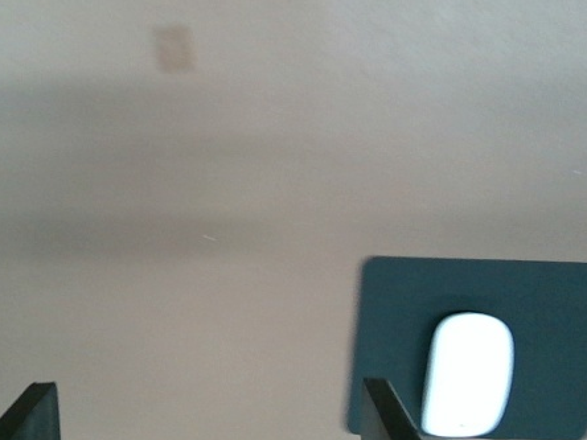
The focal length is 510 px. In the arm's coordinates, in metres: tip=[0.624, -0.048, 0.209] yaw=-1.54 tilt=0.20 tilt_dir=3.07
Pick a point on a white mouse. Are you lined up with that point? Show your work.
White mouse: pixel (471, 358)
Where the gripper would land: (235, 195)
Offset right in the image ≈ 0.181 m
Offset up in the image ≈ -0.134 m
Image right, in the arm's axes = (cos(yaw), sin(yaw)) = (cos(-1.54), sin(-1.54)) = (0.031, -1.000)
Image up, in the arm's axes = (-sin(yaw), cos(yaw)) = (1.000, 0.031)
Move = offset right × image right + offset up × image up = 0.181 × (0.031, -1.000) + (-0.134) × (1.000, 0.031) = (-0.128, -0.185) m
New position = tip + move = (0.624, -0.048) + (-0.128, -0.185) = (0.496, -0.233) m
Length of the move = √((-0.128)² + (-0.185)²) = 0.225 m
Lined up (within 0.02 m)? 0.225 ≥ 0.02, so no
